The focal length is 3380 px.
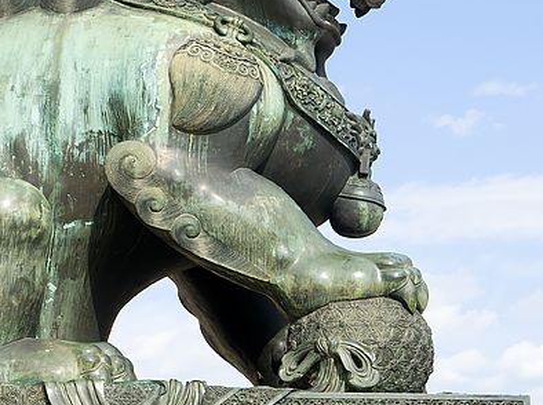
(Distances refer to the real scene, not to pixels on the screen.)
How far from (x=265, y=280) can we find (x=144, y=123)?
2.26 feet

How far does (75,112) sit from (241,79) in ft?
1.92

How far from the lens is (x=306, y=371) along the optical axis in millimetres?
11248

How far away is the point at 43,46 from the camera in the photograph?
1194 centimetres

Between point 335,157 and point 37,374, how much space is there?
184 centimetres

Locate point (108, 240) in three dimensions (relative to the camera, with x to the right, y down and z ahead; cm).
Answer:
(-56, 13, 1167)

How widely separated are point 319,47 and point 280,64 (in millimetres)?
846

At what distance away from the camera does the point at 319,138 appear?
39.9ft

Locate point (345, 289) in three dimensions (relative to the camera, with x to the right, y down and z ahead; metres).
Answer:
(0.25, 0.29, 11.27)

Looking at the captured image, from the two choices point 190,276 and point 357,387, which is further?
point 190,276

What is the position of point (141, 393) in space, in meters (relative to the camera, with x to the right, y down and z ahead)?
(-0.42, 0.61, 10.82)

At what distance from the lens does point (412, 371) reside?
1135cm

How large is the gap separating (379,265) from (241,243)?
1.62 ft

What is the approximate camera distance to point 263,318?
12855mm

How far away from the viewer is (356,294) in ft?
37.0

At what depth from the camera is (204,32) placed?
11.9 metres

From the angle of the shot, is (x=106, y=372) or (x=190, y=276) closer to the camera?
(x=106, y=372)

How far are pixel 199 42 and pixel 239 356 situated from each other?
5.81 feet

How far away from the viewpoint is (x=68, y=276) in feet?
37.9

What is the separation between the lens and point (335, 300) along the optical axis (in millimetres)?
11299
